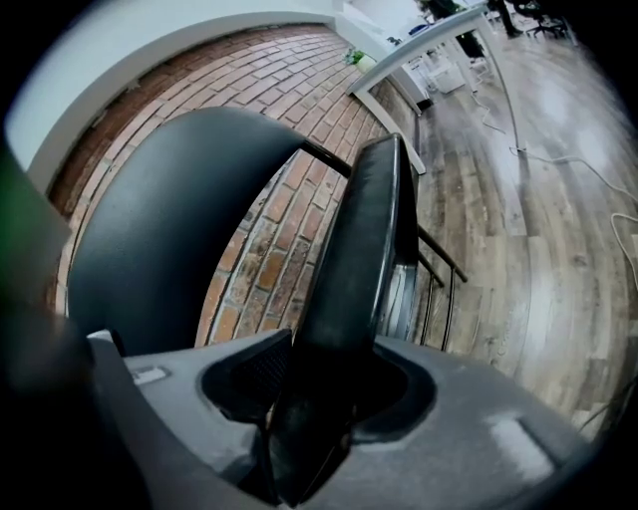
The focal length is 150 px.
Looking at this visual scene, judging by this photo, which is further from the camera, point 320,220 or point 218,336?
point 320,220

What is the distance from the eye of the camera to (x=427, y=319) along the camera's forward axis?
0.576 metres

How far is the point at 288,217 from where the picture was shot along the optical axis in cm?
43.2

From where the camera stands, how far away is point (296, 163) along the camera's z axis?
1.452 feet

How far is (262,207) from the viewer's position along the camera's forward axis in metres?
0.391

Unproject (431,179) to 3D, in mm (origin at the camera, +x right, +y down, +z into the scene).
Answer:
(760, -534, 847)

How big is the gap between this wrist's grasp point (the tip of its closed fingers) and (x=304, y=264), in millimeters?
358

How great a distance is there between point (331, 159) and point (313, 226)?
265 millimetres

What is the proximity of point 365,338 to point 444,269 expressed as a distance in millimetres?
775

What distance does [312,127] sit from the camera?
0.472 metres

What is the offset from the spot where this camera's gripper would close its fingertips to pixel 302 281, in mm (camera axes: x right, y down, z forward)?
(-52, 24, 351)

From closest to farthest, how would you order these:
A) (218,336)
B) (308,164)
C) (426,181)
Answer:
(218,336)
(308,164)
(426,181)

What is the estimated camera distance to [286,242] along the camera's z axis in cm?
43.0

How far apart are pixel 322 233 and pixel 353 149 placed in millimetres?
431

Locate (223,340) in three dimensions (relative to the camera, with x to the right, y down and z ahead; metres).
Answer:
(-0.261, 0.224, 0.330)

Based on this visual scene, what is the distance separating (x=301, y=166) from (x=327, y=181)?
0.107m

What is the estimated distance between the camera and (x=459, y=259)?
0.567 m

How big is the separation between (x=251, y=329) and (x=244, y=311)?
5.7 cm

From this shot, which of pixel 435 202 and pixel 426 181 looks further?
pixel 426 181

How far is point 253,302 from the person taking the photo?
378 millimetres

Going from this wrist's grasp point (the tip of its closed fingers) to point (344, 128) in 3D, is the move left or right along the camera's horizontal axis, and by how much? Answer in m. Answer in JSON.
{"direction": "right", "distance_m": 0.109}

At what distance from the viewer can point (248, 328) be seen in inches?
14.48

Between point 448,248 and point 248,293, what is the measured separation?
2.886 feet

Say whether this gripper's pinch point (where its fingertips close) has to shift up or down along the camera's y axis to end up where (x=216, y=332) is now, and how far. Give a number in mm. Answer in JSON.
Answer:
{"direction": "down", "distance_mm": 145}

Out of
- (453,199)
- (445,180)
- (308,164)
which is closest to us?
(308,164)

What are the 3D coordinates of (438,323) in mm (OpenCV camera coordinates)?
(514, 296, 537)
